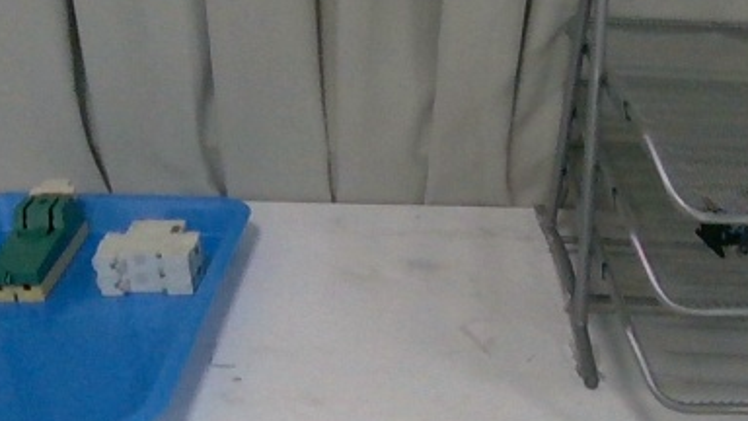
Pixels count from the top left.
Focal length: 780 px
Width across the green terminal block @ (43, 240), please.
approx. 5.0 cm
